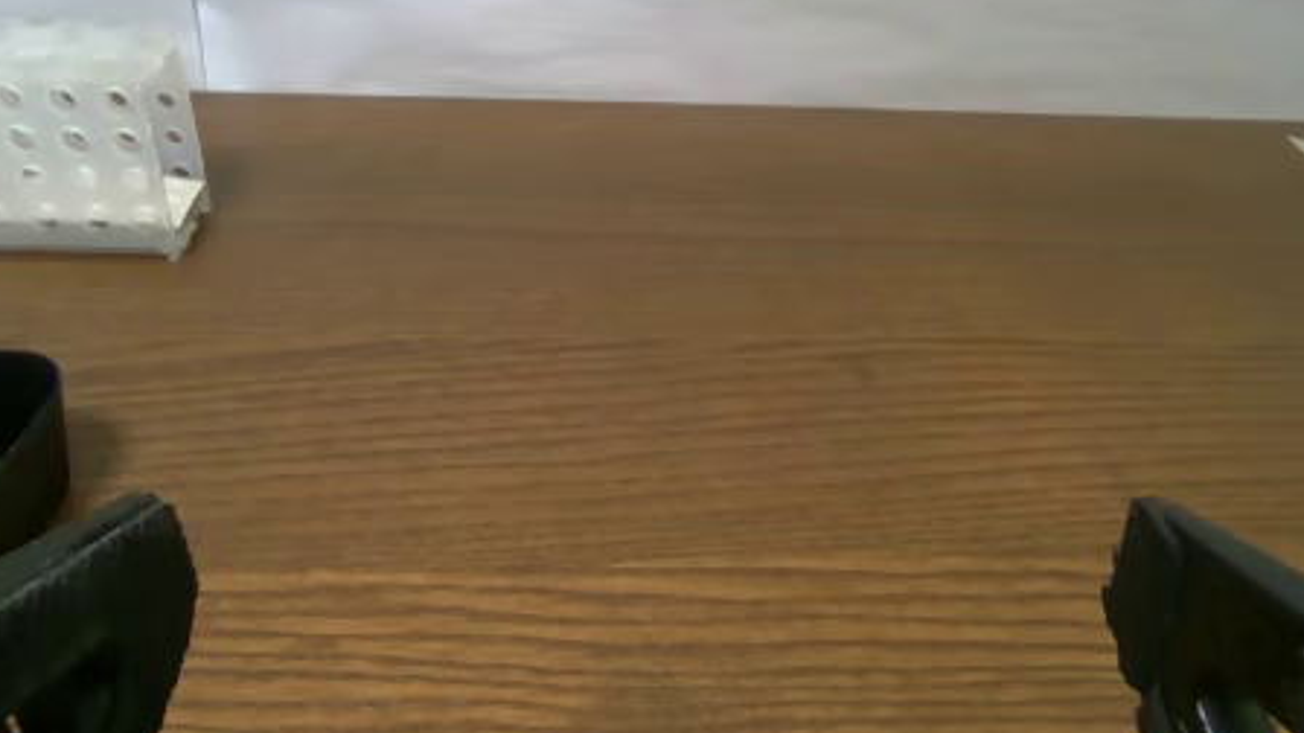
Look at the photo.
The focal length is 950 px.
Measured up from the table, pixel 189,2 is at 2.2 in.
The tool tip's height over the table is 6.9 in.
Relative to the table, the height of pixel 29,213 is 0.8 in.
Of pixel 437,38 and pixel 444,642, pixel 444,642 is lower.
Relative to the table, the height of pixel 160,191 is 1.3 in.
